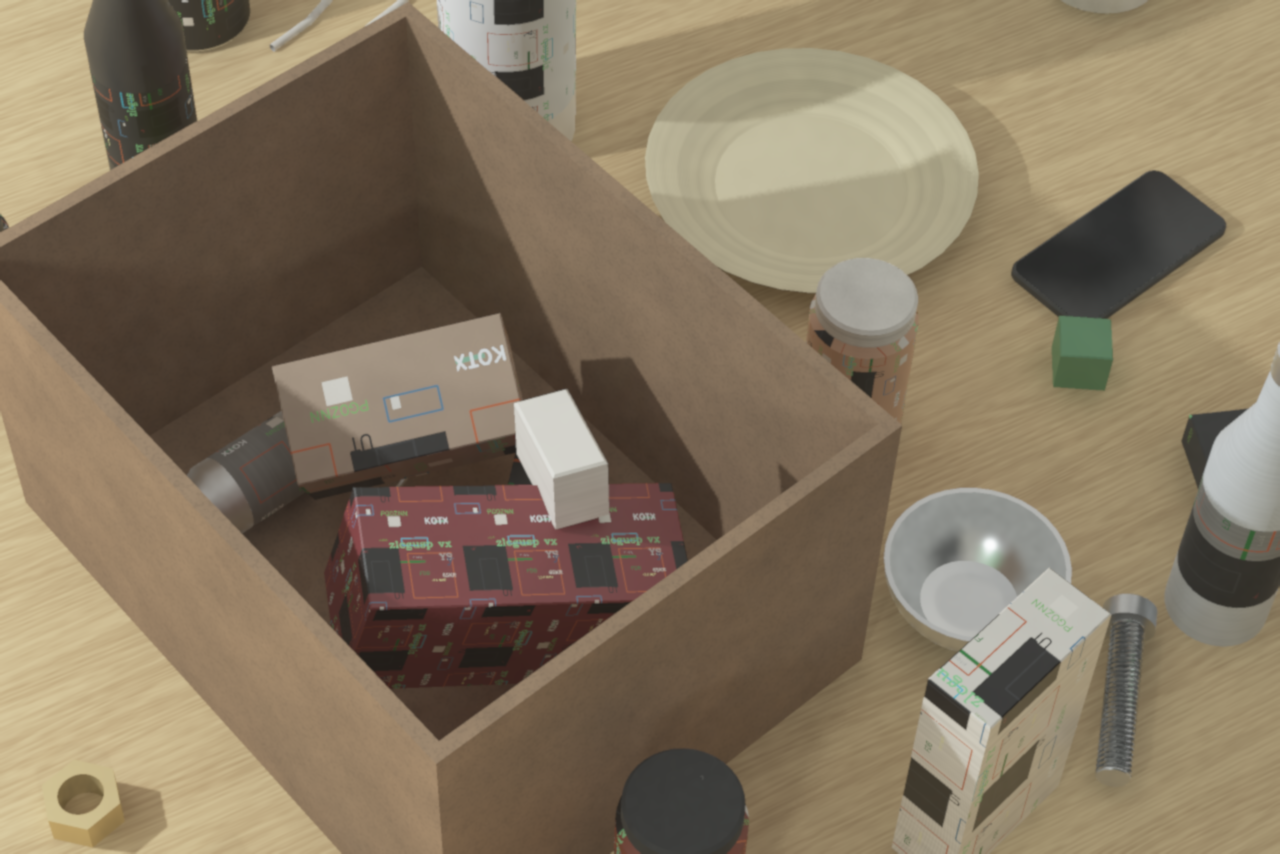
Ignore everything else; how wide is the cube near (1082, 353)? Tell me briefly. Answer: Around 0.04 m across.
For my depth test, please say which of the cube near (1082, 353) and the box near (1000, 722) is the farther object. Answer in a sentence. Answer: The cube, it's more distant.
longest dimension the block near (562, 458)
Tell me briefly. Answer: Best guess, 0.07 m.
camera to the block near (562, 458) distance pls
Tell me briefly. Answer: Estimated at 1.31 m.
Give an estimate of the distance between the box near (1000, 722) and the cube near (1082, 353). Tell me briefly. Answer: approx 0.38 m
